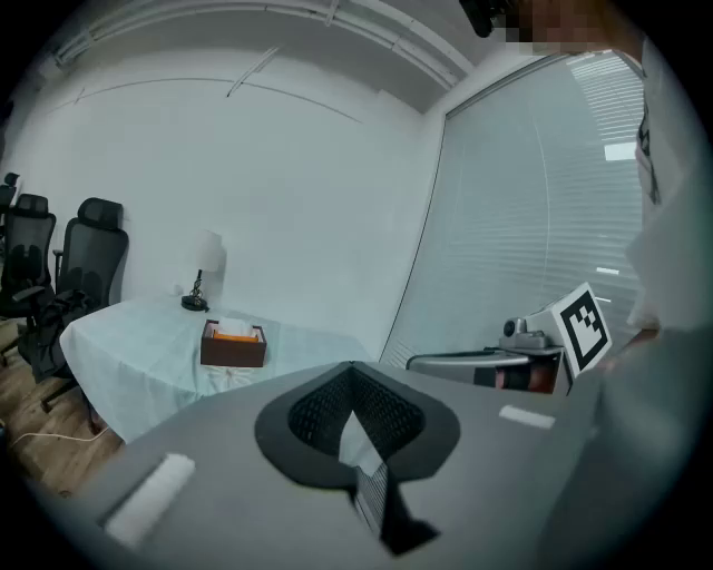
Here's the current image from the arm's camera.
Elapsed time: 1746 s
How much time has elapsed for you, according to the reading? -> The elapsed time is 1746 s.
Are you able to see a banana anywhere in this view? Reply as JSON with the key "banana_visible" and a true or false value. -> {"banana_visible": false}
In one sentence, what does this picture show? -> It shows a wide-angle view of an office-like room, with grey equipment in the foreground and furniture along the wall.
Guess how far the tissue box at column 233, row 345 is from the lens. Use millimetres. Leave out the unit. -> 423
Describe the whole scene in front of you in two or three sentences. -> I see a room with pale walls, a table covered by a light cloth, and a lamp and a brown box holding tissues on top of it. Black mesh office chairs stand on the left over a wood-look floor, and a large glass panel with blinds is on the right. Part of a person and another device with a black-and-white square marker are also visible on the right.
